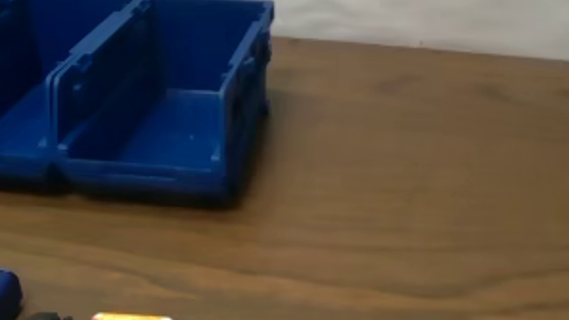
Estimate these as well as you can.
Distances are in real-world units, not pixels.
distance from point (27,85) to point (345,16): 0.270 meters.
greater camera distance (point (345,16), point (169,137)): Point (345,16).
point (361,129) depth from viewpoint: 0.471 meters.
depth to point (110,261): 0.358 meters.
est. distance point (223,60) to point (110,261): 0.193 meters.
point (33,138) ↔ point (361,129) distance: 0.228 meters.
